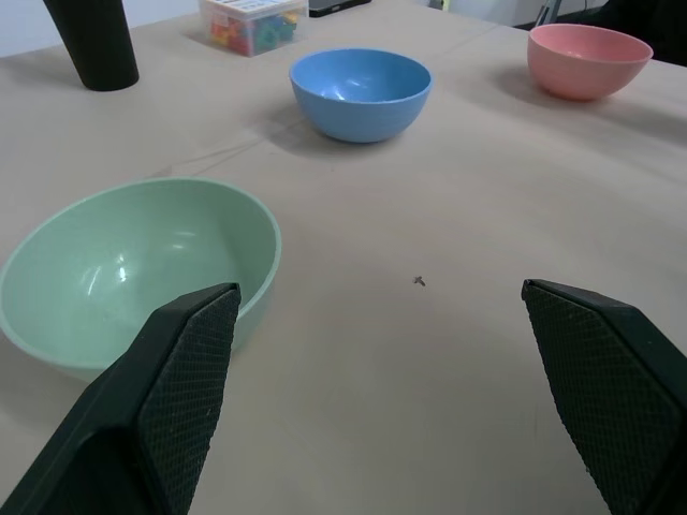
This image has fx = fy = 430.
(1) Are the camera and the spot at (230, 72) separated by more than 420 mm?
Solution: yes
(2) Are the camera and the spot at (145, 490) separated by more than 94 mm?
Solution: no
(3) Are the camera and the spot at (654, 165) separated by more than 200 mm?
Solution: yes
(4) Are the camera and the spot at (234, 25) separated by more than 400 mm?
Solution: yes
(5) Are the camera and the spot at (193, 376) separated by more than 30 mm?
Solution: yes
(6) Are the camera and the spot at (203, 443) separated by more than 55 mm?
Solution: yes
